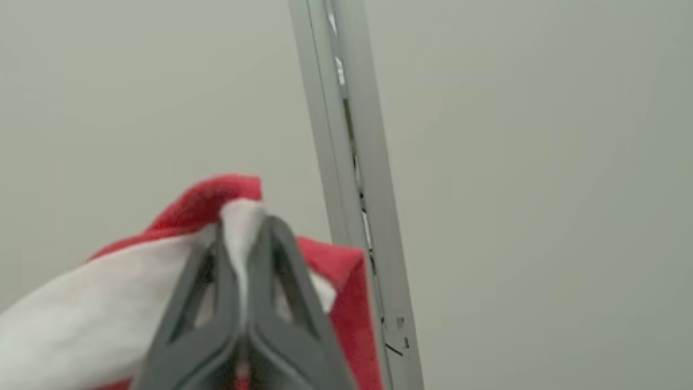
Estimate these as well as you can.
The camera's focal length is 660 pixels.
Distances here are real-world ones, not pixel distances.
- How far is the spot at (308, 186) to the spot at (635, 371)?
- About 0.350 metres, straight-line.
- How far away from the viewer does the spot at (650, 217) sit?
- The depth is 0.663 metres.
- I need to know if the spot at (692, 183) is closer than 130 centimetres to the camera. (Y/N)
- Y
